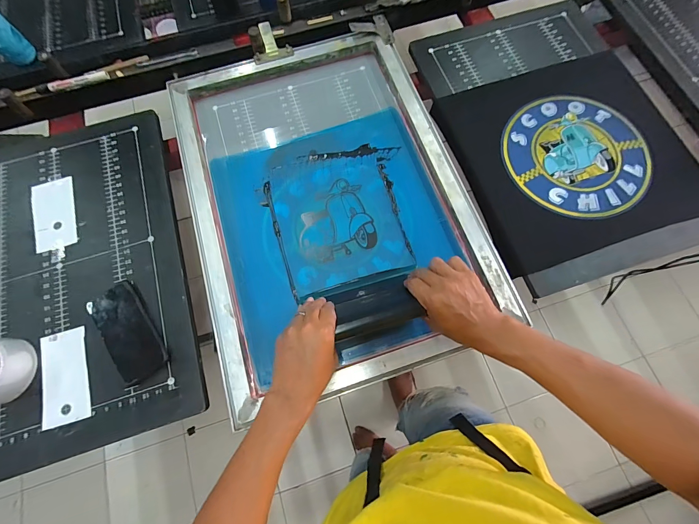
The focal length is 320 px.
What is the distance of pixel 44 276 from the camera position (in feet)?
1.81

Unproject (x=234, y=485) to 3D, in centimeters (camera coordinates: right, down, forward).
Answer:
(-11.5, 22.3, 31.8)

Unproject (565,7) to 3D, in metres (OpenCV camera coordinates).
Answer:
(0.497, -0.586, 0.734)

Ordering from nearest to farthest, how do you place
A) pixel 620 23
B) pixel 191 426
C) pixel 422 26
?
pixel 620 23
pixel 191 426
pixel 422 26

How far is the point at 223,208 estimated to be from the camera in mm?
585

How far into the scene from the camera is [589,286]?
1341 mm

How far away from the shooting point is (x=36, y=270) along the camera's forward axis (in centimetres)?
55.8

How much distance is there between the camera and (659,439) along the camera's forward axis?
296 millimetres

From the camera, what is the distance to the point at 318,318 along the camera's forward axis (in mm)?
399

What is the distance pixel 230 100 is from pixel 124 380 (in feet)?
1.82

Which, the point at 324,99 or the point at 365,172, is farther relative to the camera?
the point at 324,99

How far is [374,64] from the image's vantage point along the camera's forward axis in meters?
0.69

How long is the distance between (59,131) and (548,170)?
3.272 feet

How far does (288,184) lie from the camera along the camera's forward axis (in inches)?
23.63

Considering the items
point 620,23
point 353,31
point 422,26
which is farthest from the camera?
point 422,26

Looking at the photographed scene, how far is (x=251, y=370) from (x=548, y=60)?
855mm

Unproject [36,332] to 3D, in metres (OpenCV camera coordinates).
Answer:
(-0.518, 0.117, 0.527)

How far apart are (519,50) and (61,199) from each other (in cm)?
99.5

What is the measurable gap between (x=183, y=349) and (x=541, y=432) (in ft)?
4.46

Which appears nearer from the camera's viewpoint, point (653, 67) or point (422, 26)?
point (653, 67)

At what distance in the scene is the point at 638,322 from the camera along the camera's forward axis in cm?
135.9

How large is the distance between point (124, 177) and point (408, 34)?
166.4 centimetres

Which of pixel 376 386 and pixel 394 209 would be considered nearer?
pixel 394 209
